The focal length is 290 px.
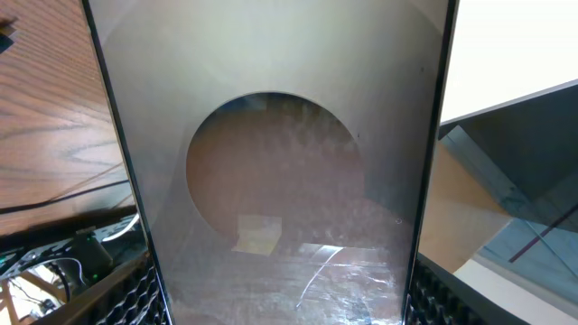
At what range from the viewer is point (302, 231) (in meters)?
0.081

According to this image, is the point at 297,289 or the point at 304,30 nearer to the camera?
the point at 304,30

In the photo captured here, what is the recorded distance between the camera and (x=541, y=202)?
3.126 feet

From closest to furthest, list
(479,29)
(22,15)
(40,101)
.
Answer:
(22,15) → (40,101) → (479,29)

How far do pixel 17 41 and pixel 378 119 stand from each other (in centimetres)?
24.0

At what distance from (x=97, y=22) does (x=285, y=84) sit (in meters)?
0.043

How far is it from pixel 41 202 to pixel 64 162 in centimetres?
8.4

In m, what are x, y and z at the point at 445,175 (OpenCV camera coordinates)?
(0.521, 0.043, 0.985)

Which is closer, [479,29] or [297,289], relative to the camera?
[297,289]

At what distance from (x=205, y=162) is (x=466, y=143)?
111.0 cm

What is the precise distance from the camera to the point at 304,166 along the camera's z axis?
2.94 inches

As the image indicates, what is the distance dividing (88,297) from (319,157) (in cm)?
6.2

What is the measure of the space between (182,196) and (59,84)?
0.781 ft

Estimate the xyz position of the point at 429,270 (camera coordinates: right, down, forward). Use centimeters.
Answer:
(3.7, 2.8, 7.7)

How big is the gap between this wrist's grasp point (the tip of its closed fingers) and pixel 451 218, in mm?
1034

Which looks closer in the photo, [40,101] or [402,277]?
[402,277]

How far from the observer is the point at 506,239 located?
7.514 ft

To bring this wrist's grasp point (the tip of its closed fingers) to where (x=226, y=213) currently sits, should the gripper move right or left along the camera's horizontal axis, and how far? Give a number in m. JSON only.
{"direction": "left", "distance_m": 0.017}

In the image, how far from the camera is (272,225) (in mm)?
81

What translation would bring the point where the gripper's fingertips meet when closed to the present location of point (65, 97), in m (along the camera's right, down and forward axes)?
(-0.198, -0.091, 0.160)

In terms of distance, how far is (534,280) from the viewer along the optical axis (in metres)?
1.725

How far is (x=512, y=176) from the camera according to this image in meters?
0.981

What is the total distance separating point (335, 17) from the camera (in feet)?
0.203

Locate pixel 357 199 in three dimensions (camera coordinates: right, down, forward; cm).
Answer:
(1.7, 1.0, 7.7)

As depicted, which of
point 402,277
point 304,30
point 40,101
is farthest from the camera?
point 40,101

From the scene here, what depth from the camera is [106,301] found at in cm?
6.5

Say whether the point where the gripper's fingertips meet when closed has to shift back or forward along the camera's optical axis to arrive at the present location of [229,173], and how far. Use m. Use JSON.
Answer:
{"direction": "back", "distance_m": 0.019}
